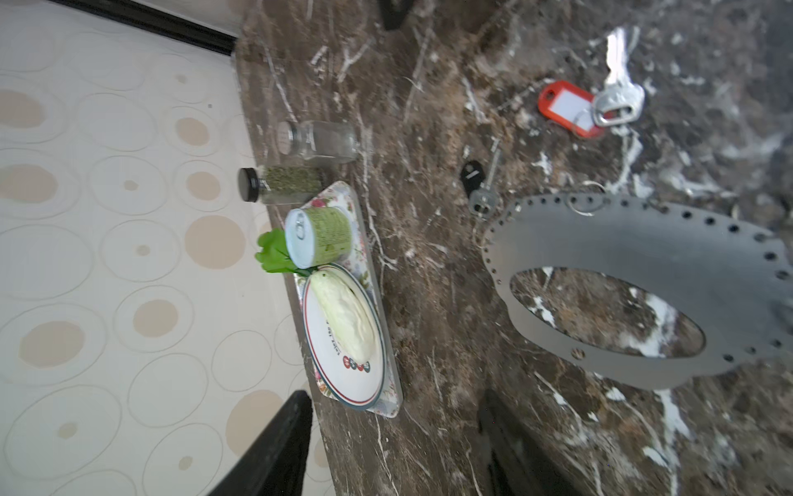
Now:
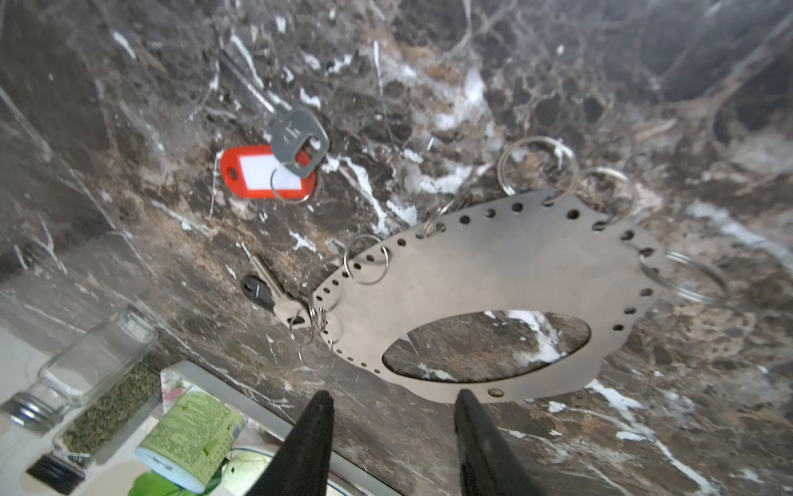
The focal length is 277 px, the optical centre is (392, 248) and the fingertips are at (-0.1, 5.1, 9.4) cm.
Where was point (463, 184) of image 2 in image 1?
[703, 196]
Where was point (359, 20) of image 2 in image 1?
[731, 66]
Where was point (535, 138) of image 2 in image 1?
[784, 196]
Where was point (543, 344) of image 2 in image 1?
[653, 339]
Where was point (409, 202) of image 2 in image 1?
[652, 184]
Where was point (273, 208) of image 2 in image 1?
[547, 131]
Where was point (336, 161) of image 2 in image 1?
[627, 131]
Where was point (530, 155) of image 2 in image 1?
[771, 204]
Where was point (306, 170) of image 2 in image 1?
[603, 123]
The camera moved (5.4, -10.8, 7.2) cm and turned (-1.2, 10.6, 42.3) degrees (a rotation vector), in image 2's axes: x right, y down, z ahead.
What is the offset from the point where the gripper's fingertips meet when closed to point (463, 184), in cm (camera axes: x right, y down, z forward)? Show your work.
In image 1: (703, 196)
Lens distortion: small
Corrected for the turn = (703, 196) rotated by (1.2, -10.6, -42.3) degrees = (516, 44)
Shift in y = 44 - 184 = -140 px
Pixels from centre = 44 - 248 = -204 px
Depth = (focal length * move down - pixels from centre * move ahead) / shift = (277 * (-10.8) - (-204) * 7.2) / (-140) = (-2991.6 - (-1468.8)) / (-140) = -1522.8 / (-140) = 10.9 cm
Right of the camera ≈ 2.8 cm
Down from the camera ≈ -2.3 cm
Offset = (right, down, depth) - fingertips = (2.8, -2.3, 10.9) - (-0.1, 5.1, 9.4) = (2.9, -7.4, 1.5) cm
Between the fingers? no
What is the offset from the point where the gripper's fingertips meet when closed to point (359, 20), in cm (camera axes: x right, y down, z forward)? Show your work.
In image 1: (731, 66)
Lens distortion: small, but non-square pixels can throw off triangulation
Depth by eye ≈ 8.9 cm
Right of the camera ≈ -1.1 cm
Down from the camera ≈ -6.8 cm
Offset = (right, down, depth) - fingertips = (-1.1, -6.8, 8.9) - (-0.1, 5.1, 9.4) = (-1.0, -11.9, -0.5) cm
Between the fingers? no
